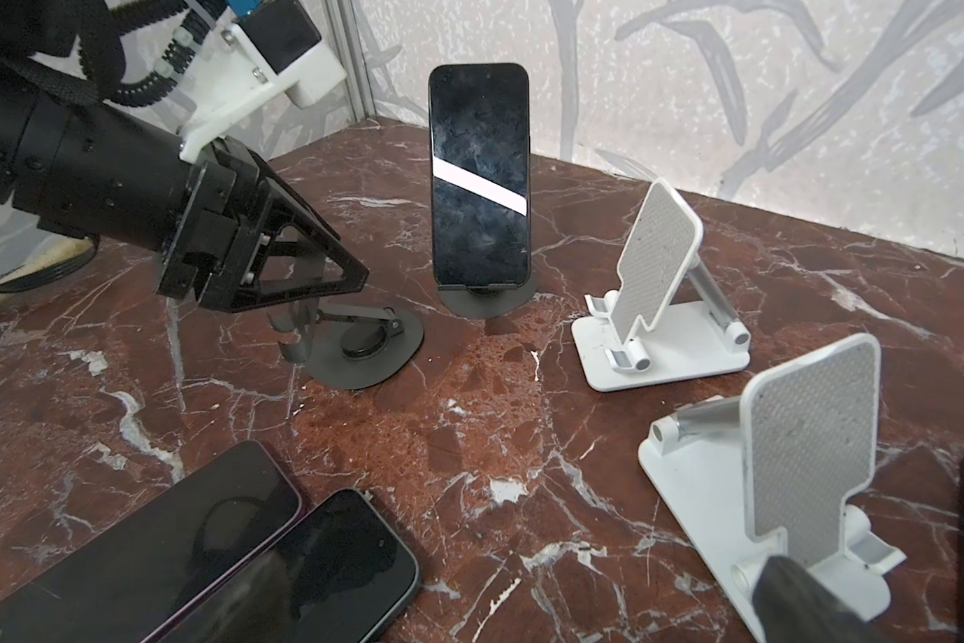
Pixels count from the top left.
Is the phone right of the gripper or left of it?
left
How much left-right adjustment before the fingers are lined up with the empty dark stand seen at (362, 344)? [centimetres]
11.8 left
Tell me the along-axis distance from the gripper's tips to the phone. [centimetres] Digits only.
27.9
In gripper-forward terms, how far away is the empty dark stand from the tips? [centimetres] Digits only.
23.8
